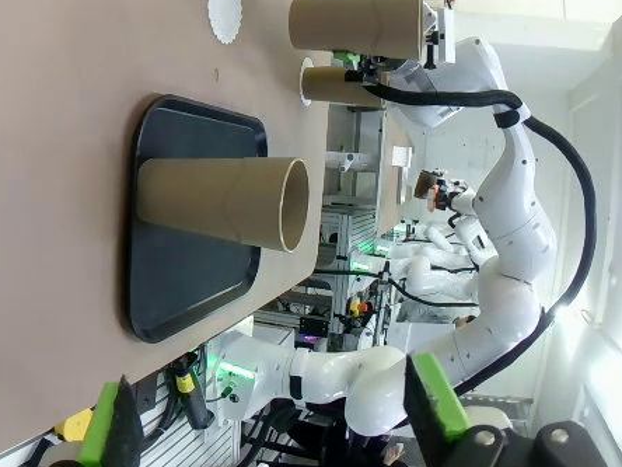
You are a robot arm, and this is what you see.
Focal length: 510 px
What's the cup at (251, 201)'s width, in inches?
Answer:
2.8 in, roughly.
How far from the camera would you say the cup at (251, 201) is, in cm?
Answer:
Maybe 42.7 cm.
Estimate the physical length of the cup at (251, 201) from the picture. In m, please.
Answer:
Somewhere around 0.167 m.
